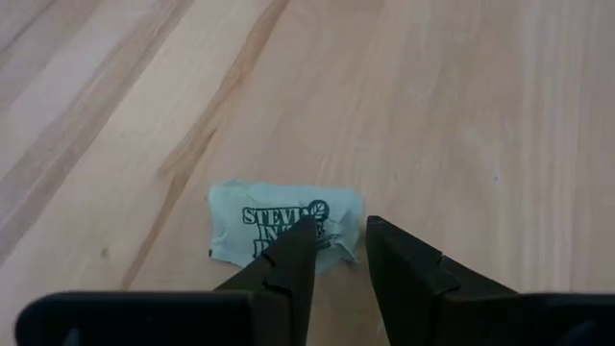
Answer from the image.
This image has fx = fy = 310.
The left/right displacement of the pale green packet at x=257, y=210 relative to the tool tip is 0.029 meters to the left.
